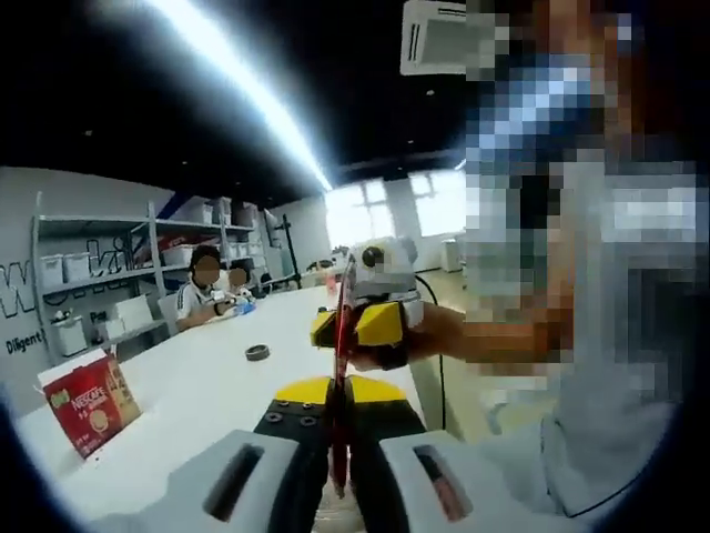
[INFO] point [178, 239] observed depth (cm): 293
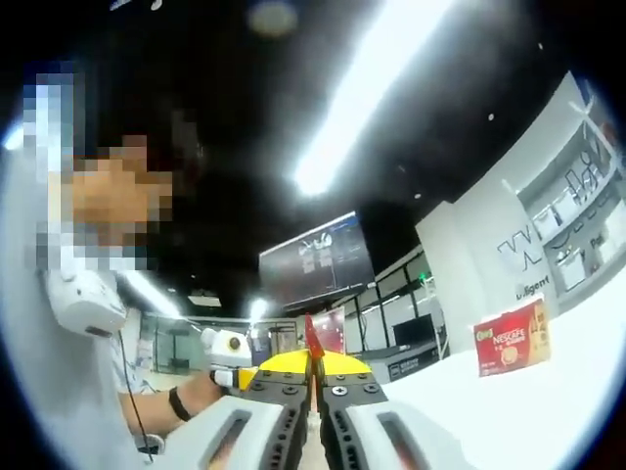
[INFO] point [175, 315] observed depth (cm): 479
